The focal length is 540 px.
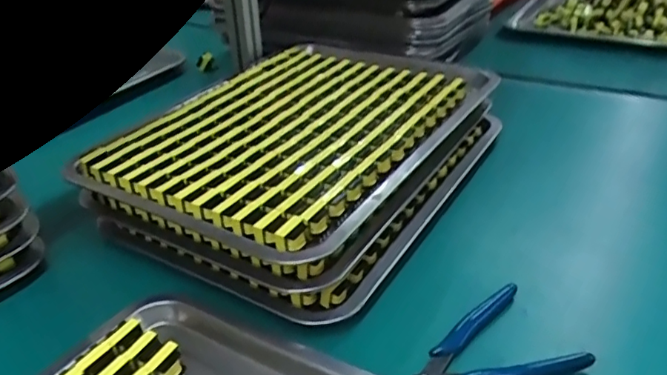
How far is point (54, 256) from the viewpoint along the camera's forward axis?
19.41 inches

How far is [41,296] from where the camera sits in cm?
48.9

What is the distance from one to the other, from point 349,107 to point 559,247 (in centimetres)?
94.6

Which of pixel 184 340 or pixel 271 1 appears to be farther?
pixel 271 1

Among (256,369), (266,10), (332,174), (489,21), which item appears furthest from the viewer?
(489,21)

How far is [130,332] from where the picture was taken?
38.2 centimetres

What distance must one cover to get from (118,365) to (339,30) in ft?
1.84

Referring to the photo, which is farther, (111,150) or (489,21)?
(489,21)

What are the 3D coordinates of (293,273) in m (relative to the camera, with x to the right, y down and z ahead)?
(-0.029, 0.062, 0.397)

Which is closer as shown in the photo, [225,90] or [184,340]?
[184,340]

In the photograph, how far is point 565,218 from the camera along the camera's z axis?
1185 mm

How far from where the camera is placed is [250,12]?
0.69 metres

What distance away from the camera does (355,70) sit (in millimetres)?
644

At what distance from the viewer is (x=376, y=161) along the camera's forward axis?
46.0 centimetres

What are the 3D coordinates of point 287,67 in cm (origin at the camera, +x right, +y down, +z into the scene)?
(-5.6, -14.4, 65.3)

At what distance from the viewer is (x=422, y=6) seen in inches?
28.10

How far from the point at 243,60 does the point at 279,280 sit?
0.40m

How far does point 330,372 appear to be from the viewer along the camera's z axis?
0.35 metres

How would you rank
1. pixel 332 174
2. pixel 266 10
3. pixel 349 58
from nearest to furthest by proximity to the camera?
pixel 332 174 < pixel 349 58 < pixel 266 10

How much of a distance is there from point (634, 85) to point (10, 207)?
26.62 inches

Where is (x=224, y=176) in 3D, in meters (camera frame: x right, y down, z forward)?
(-0.091, -0.010, 0.456)

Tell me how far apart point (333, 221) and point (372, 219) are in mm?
52

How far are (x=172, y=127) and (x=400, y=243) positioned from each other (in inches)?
9.88
